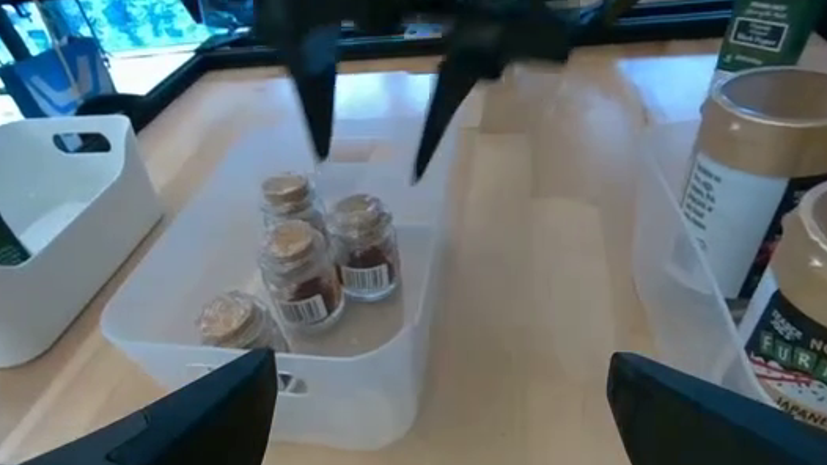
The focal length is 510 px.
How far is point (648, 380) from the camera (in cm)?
9.0
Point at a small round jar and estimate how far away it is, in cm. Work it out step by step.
Position in the image: (238, 325)
Opposite edges: (199, 317), (276, 322)
Span in pixels = √((276 − 199)² + (322 − 317)²) = 77 px
Actual span ≈ 3.6 cm
Distance = focal length × actual span / span in pixels = 510 × 3.6 / 77 = 23.8 cm
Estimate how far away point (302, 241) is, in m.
0.275
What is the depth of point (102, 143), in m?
0.432
